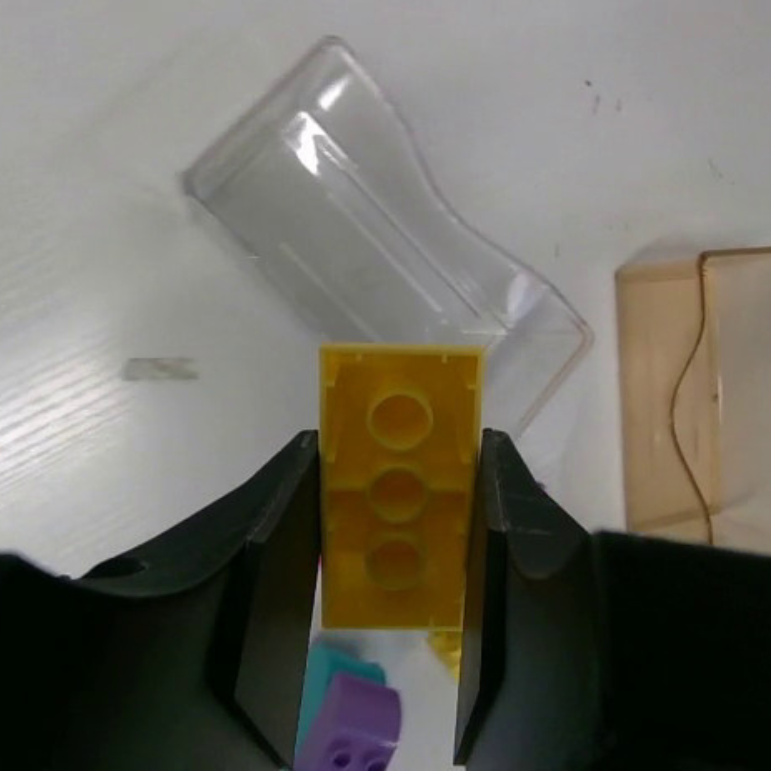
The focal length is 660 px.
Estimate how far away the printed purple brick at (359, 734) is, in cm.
27.2
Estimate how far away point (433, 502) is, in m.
0.134
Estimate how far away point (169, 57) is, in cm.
27.0
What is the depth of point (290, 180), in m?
0.292
